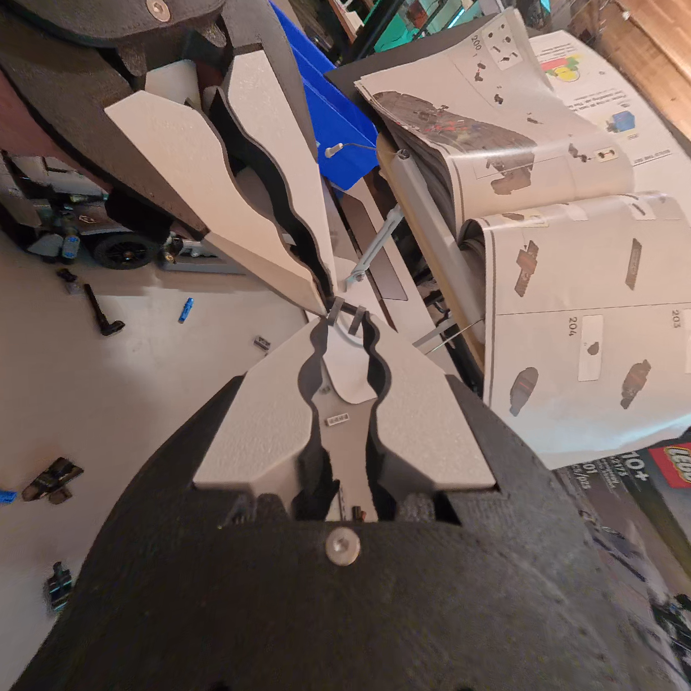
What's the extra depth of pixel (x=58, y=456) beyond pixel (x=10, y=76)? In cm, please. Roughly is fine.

about 9 cm

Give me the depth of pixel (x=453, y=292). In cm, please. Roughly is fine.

about 27 cm

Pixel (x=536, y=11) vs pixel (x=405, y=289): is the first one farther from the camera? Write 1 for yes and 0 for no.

1

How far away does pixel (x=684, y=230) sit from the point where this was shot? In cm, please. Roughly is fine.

about 25 cm

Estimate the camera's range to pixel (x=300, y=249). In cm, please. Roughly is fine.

about 14 cm

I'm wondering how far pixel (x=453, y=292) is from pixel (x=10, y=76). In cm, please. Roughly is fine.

about 27 cm

